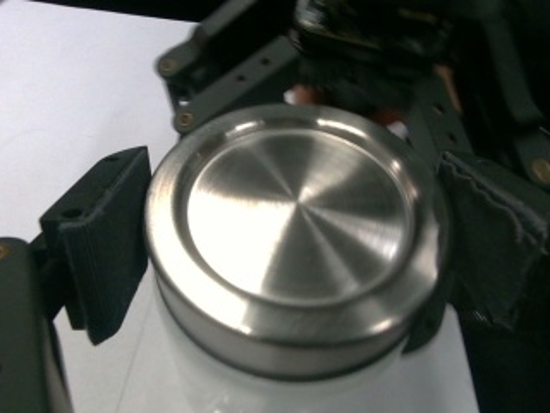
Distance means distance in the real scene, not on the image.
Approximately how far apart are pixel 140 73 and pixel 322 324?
389 millimetres

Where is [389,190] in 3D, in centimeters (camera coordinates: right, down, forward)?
(3.1, -0.4, 10.1)

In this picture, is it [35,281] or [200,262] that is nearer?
[35,281]

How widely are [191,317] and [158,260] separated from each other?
0.048ft

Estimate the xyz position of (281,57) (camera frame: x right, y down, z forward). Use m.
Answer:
(0.002, -0.049, 0.124)

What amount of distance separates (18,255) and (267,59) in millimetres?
94

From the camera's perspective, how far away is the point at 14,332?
2.00 inches

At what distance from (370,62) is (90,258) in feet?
0.341

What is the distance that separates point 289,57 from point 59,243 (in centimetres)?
9.0

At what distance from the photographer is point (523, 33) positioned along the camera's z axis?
228 millimetres

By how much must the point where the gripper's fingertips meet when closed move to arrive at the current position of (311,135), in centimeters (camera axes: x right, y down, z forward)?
(0.7, -1.6, 0.1)

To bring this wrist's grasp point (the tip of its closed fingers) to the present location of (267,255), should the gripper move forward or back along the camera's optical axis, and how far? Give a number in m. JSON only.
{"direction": "back", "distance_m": 0.019}

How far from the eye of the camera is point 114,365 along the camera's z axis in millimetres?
211

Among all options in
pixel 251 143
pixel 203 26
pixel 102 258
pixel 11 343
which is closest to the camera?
pixel 11 343

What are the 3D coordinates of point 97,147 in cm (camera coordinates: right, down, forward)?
(-15.5, -5.2, 32.1)

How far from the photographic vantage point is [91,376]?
0.207 m

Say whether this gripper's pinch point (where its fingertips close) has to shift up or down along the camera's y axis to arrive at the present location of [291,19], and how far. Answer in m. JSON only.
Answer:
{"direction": "up", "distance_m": 0.060}

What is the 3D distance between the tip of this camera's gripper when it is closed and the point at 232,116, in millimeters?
27

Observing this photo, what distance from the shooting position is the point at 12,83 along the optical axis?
368 millimetres

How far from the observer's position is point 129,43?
43.1 centimetres

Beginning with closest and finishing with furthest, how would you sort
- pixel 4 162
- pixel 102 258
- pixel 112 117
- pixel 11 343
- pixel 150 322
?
pixel 11 343 < pixel 102 258 < pixel 150 322 < pixel 4 162 < pixel 112 117

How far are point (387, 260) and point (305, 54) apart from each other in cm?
7.6

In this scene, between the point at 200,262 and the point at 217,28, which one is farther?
the point at 217,28

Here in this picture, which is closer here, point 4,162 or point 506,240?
point 506,240

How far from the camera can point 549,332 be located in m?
0.075

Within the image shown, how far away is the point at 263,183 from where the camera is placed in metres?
0.100

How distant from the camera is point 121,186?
0.084 m
